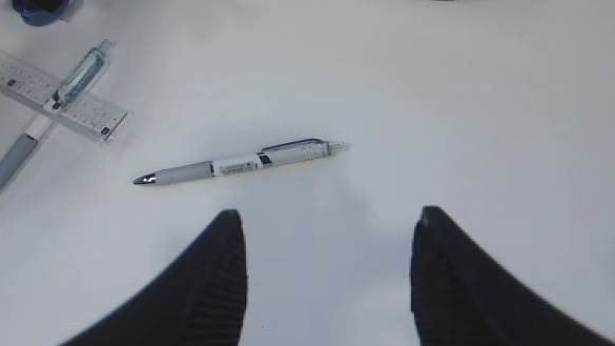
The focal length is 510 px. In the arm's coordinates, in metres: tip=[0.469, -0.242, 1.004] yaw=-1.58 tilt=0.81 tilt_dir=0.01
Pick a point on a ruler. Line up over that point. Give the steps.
Ruler: pixel (94, 118)
Going straight down, the gripper lands at: (330, 288)
Offset right in the picture ≈ -0.174 m
Offset up in the picture ≈ 0.125 m
Picture right, in the arm's axes = (cos(yaw), sin(yaw)) = (cos(-1.58), sin(-1.58)) = (-0.009, -1.000)
Picture up, in the arm's axes = (-sin(yaw), cos(yaw)) = (1.000, -0.009)
Move = offset right · picture right + offset up · picture up = -0.174 · (-0.009, -1.000) + 0.125 · (1.000, -0.009) = (0.127, 0.173) m
New position = tip + move = (0.469, -0.242) + (0.127, 0.173) = (0.596, -0.069) m
Distance to move = √(0.127² + 0.173²) = 0.215 m
Lined up before moving (within 0.02 m)? 0.215 ≥ 0.02, so no
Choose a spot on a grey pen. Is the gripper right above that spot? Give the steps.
Grey pen: pixel (309, 149)
Going straight down, the gripper lands at: (330, 288)
Offset right in the picture ≈ -0.013 m
Offset up in the picture ≈ 0.094 m
Picture right, in the arm's axes = (cos(yaw), sin(yaw)) = (cos(-1.58), sin(-1.58)) = (-0.009, -1.000)
Picture up, in the arm's axes = (-sin(yaw), cos(yaw)) = (1.000, -0.009)
Move = offset right · picture right + offset up · picture up = -0.013 · (-0.009, -1.000) + 0.094 · (1.000, -0.009) = (0.094, 0.012) m
New position = tip + move = (0.469, -0.242) + (0.094, 0.012) = (0.563, -0.230) m
Distance to move = √(0.094² + 0.012²) = 0.095 m
Lined up (within 0.02 m)? 0.095 ≥ 0.02, so no
